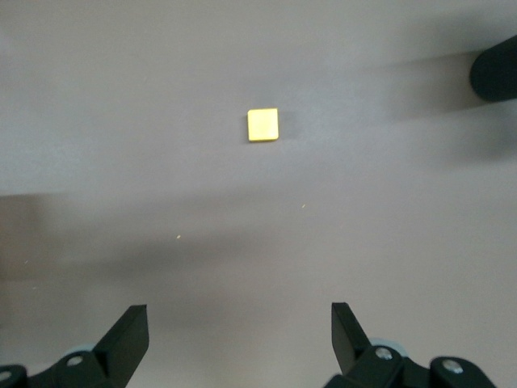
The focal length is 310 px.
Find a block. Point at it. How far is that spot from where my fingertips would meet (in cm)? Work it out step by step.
Where the fingertips would meet: pixel (239, 309), depth ≈ 16.4 cm
Block: pixel (262, 124), depth ≈ 51.8 cm
Ahead = object depth − fingertip depth = 51.8 − 16.4 = 35.4 cm
Right of the fingertips ≈ 1.5 cm
Down from the fingertips ≈ -17.6 cm
Total distance = √(ahead² + right² + down²) = √(35.4² + 1.5² + (-17.6)²) = 39.6 cm
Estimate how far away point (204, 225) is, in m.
0.59
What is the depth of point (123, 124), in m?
0.57
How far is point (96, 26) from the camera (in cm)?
54.9
